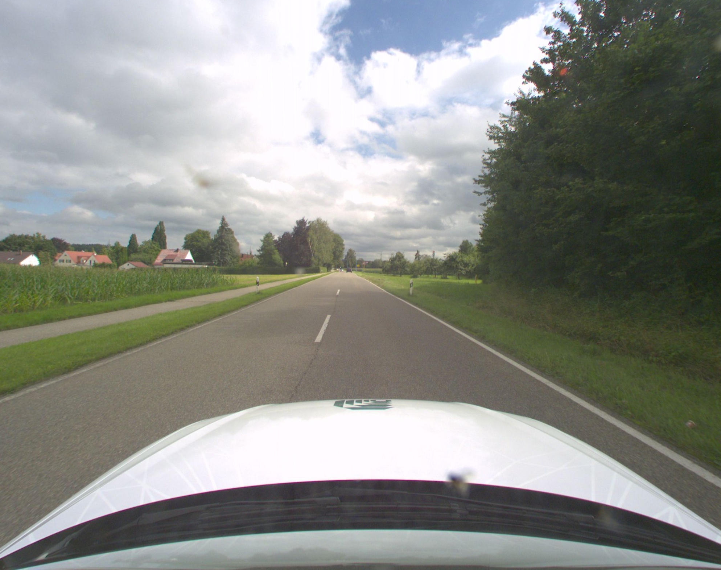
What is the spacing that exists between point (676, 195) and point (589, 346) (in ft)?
13.8

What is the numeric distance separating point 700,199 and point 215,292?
82.2 feet

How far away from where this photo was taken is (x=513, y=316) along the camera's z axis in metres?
11.3

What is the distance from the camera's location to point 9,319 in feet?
35.5

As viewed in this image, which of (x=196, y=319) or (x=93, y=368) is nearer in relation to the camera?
(x=93, y=368)

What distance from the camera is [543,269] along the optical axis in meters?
14.8

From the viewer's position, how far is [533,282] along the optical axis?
16.1 m

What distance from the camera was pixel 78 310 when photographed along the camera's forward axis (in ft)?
43.1

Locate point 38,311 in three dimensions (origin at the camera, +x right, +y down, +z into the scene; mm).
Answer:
(-11545, 915, 12595)

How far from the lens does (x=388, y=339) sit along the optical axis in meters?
7.50

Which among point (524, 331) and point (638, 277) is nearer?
point (524, 331)

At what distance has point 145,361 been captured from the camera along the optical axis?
19.4 ft

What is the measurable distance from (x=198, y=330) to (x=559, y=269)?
1503 cm

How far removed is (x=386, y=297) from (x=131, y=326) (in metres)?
10.8

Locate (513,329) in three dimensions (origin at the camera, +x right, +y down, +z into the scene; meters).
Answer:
(3.79, 1.08, 8.83)

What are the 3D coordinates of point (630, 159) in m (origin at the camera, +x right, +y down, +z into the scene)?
(6.06, -2.80, 7.80)

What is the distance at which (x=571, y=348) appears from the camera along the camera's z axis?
686cm

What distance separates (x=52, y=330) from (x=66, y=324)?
3.89ft

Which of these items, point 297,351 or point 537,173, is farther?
point 537,173

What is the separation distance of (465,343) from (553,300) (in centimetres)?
687

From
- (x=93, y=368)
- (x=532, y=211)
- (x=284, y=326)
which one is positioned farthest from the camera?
(x=532, y=211)

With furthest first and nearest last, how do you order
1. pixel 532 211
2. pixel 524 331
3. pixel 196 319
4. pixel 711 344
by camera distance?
1. pixel 532 211
2. pixel 196 319
3. pixel 524 331
4. pixel 711 344

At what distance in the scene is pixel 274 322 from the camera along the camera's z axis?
9.76 m
